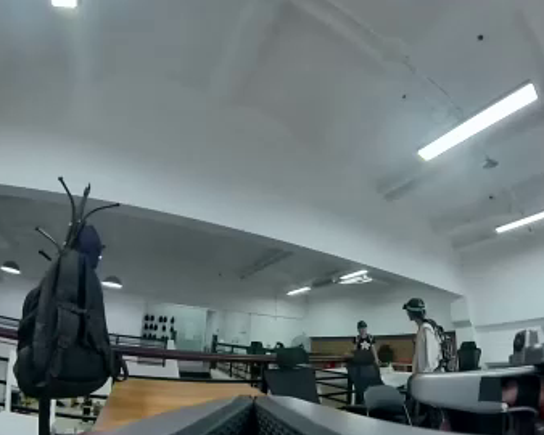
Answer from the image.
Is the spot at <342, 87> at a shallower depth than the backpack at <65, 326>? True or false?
False.
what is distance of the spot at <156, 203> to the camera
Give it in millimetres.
Approximately 1964 millimetres.
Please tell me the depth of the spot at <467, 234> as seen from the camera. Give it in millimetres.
Approximately 4702 millimetres.
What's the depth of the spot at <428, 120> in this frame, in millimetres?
Approximately 2879 millimetres.
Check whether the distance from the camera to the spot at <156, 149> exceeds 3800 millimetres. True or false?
False.
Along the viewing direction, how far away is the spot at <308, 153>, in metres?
Approximately 3.265 metres.
